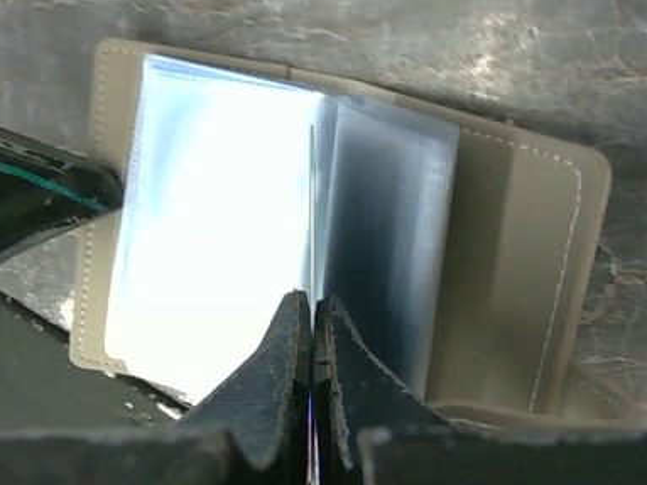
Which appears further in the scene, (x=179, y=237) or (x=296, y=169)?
(x=179, y=237)

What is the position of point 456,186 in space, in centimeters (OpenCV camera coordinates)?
(3.1, -1.3, 15.6)

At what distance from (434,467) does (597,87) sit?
0.134 meters

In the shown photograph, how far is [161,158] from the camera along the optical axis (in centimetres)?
18.9

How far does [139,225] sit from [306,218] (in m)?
0.059

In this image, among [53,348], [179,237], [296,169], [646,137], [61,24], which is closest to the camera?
[646,137]

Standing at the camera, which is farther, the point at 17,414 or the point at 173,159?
the point at 17,414

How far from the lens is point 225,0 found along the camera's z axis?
19.1cm

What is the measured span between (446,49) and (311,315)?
0.074 m

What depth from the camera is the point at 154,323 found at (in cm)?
20.5

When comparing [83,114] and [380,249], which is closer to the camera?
[380,249]

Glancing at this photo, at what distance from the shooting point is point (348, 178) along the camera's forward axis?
153 mm

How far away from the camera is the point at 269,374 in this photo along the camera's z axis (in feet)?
0.323

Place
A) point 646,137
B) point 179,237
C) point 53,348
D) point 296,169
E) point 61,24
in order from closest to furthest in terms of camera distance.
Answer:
point 646,137 → point 296,169 → point 179,237 → point 61,24 → point 53,348

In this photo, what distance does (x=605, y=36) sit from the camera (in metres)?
0.143

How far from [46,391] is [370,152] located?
0.193m

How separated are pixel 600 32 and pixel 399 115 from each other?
0.157 ft

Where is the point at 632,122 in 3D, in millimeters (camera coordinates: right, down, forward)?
(68, -26, 144)

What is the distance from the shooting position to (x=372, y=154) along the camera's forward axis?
146 mm

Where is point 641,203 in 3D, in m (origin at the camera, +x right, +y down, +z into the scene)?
(0.070, -0.009, 0.146)

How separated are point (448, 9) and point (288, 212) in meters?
0.064

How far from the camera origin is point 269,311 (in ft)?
0.602

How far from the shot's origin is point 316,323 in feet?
0.422
